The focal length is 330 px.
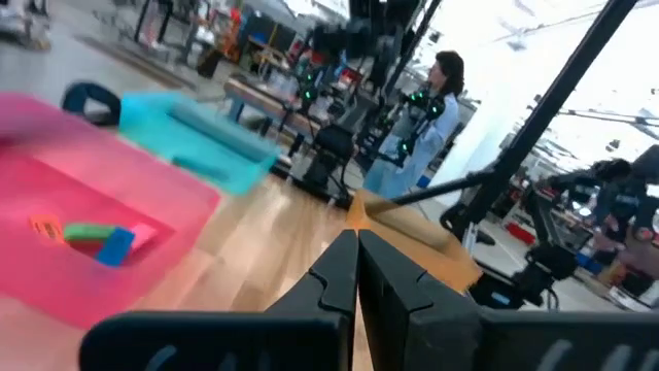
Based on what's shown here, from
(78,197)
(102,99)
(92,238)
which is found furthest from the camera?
(102,99)

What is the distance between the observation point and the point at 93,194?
0.393 metres

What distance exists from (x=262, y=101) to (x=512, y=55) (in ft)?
13.758

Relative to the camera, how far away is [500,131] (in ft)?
15.721

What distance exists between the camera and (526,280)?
0.830m

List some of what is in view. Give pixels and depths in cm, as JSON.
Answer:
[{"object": "person", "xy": [447, 115], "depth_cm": 202.2}]

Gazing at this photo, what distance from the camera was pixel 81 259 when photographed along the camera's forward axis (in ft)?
0.738

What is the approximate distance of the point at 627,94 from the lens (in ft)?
13.737

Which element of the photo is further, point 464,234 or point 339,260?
point 464,234

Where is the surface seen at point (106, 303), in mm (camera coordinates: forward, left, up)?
(246, 168, -85)

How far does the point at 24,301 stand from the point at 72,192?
16.9cm

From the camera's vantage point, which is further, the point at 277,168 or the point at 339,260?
the point at 277,168

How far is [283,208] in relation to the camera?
2.040 ft

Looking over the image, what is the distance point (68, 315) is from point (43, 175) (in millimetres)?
216

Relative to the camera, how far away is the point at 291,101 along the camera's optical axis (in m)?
1.922

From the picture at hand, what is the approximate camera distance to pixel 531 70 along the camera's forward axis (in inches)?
177.15

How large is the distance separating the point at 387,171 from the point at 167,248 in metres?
2.027

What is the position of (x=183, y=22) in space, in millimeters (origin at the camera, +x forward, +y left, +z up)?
(4907, 2194, 2469)
